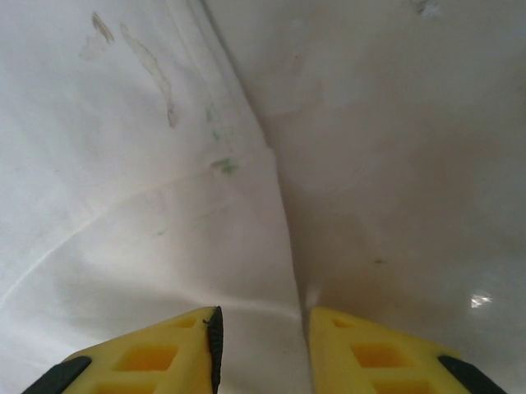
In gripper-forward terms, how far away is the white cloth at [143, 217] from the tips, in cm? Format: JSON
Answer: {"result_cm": 3.0}
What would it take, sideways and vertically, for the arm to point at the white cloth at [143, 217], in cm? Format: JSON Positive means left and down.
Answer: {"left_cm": 4.2, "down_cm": -1.8}
